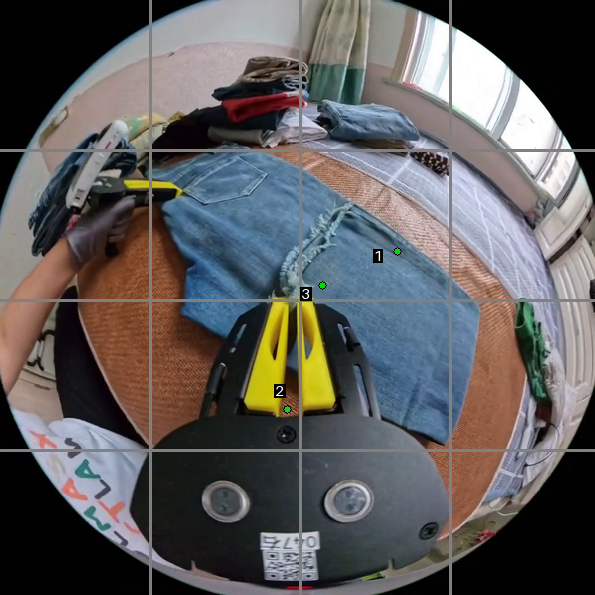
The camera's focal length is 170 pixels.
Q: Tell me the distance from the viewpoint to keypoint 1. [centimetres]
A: 31.0 centimeters
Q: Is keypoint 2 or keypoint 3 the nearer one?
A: Keypoint 2
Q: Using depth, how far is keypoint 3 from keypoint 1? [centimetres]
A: 18.6 centimeters
